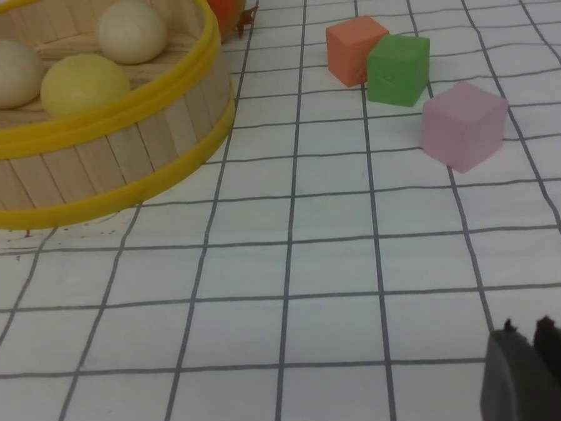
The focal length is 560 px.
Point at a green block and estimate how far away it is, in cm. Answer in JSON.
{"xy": [399, 54], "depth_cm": 38.2}
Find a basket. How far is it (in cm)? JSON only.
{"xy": [22, 170], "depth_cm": 31.5}
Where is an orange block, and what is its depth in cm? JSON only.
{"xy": [355, 35], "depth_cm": 41.1}
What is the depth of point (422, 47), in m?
0.383
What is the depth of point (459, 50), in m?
0.446
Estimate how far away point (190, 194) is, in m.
0.357
